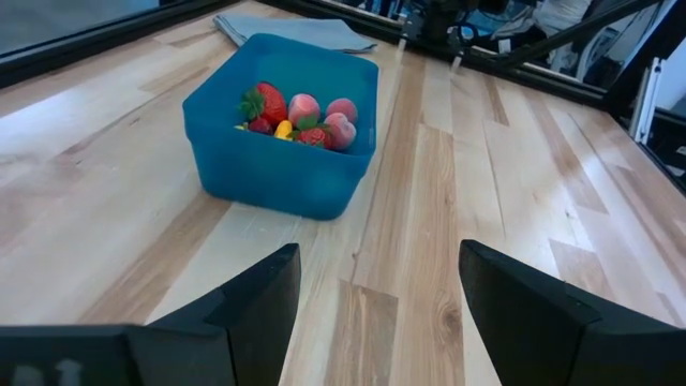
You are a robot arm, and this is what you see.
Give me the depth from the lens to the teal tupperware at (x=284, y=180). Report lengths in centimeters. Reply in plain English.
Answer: The estimated depth of the teal tupperware at (x=284, y=180) from the camera is 23.4cm.
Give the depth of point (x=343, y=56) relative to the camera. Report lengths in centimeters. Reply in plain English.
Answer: From the lens, point (x=343, y=56) is about 35.2cm away.
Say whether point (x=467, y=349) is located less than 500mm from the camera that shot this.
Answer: yes
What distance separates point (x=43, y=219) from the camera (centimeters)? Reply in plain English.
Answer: From the viewpoint of this photo, point (x=43, y=219) is 21.0cm away.
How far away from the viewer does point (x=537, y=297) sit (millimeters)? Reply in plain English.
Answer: Point (x=537, y=297) appears at a camera distance of 68mm.
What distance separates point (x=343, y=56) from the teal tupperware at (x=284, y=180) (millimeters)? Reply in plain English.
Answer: Between point (x=343, y=56) and the teal tupperware at (x=284, y=180), the distance is 181mm.
